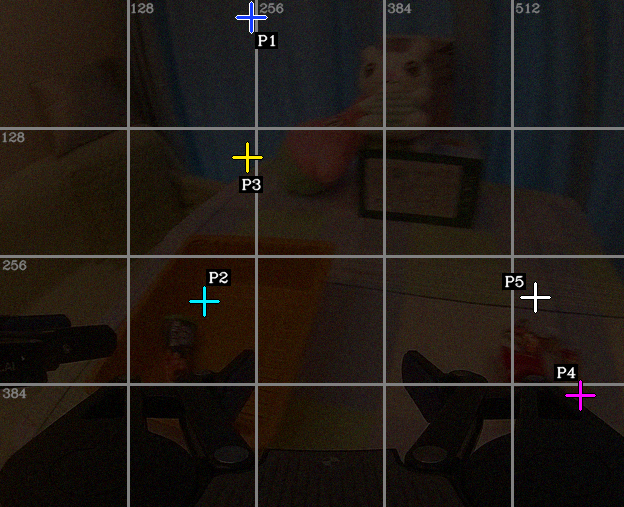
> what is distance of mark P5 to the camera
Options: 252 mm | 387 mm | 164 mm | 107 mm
387 mm
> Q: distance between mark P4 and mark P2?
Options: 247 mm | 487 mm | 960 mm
487 mm
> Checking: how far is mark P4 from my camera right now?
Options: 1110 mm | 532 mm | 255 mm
255 mm
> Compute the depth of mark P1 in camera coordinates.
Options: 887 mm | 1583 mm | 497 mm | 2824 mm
887 mm
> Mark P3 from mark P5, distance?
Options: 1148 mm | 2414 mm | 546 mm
1148 mm
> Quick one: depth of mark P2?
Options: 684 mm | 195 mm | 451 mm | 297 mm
451 mm
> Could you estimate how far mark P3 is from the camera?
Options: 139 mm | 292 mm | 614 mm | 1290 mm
1290 mm
